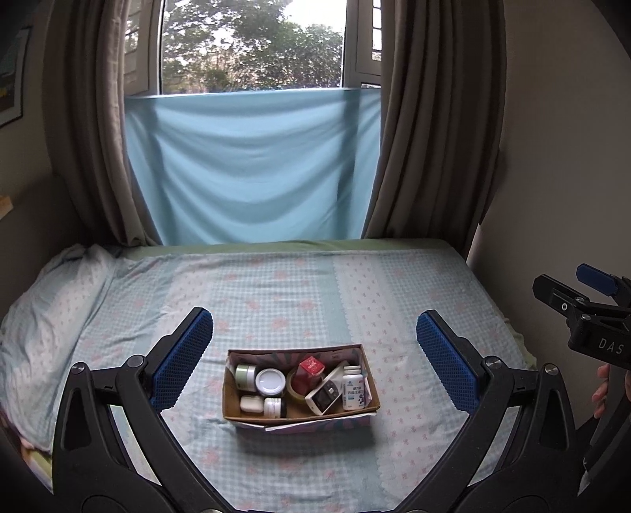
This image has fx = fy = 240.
Q1. Which one is more in the foreground, the bed at (300, 292) or the red carton at (310, 366)?
A) the red carton
B) the bed
A1. A) the red carton

Q2. Which one is more in the foreground, the tape roll at (294, 389) or the hanging blue cloth at (252, 166)?
A) the hanging blue cloth
B) the tape roll
A2. B) the tape roll

Q3. Which one is more in the foreground, the point at (206, 134) or the shallow cardboard box at (371, 389)?
A) the point at (206, 134)
B) the shallow cardboard box at (371, 389)
A3. B) the shallow cardboard box at (371, 389)

